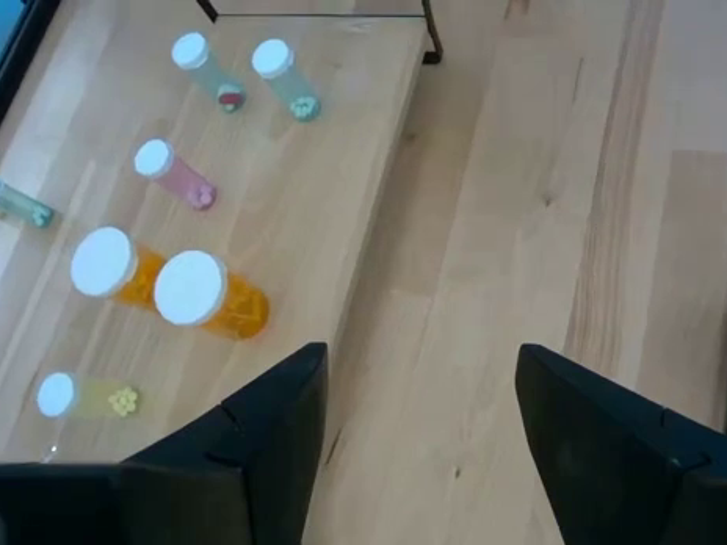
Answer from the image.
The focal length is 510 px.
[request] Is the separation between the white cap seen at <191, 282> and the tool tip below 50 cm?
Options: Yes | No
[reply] Yes
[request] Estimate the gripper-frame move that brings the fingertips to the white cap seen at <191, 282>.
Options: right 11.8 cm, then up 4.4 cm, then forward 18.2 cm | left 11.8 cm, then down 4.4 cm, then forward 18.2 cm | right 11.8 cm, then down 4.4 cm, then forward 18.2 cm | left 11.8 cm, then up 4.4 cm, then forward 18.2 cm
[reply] left 11.8 cm, then down 4.4 cm, then forward 18.2 cm
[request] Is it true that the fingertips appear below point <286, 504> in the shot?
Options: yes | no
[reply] no
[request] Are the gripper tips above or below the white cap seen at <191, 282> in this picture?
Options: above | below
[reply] below
